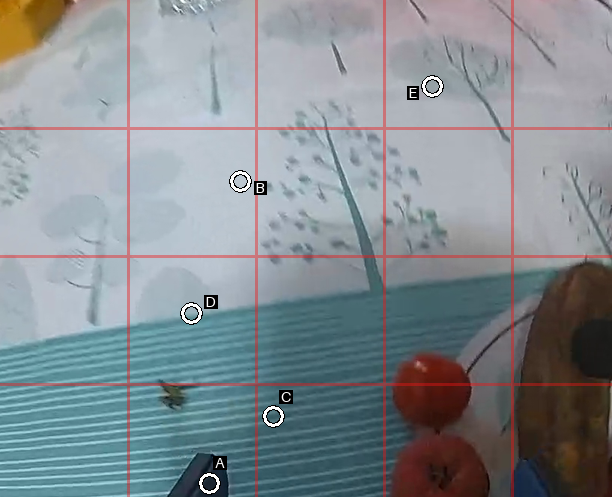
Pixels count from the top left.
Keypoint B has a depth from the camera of 23 centimeters.
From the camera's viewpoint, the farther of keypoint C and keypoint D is keypoint D.
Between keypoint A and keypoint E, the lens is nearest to keypoint A.
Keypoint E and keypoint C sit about 22 centimeters from each other.
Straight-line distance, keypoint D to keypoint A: 10 centimeters.
